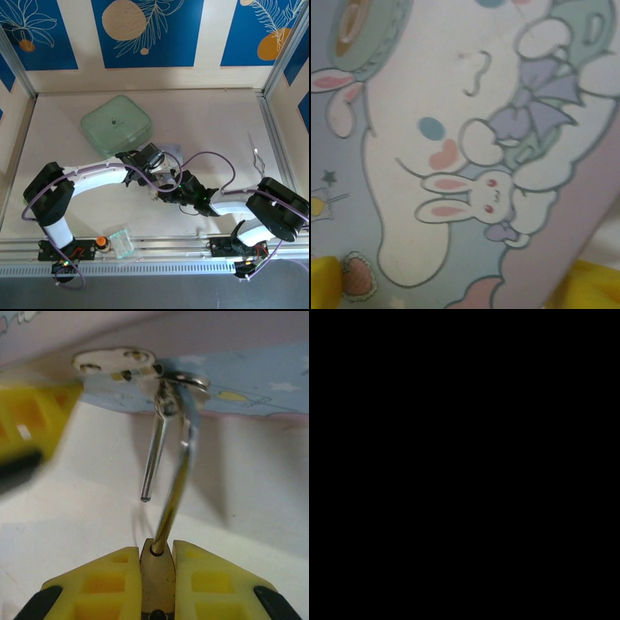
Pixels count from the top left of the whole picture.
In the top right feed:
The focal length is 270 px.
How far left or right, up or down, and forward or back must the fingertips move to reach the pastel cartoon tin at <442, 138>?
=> 0 millimetres right / 48 millimetres up / 3 millimetres back.
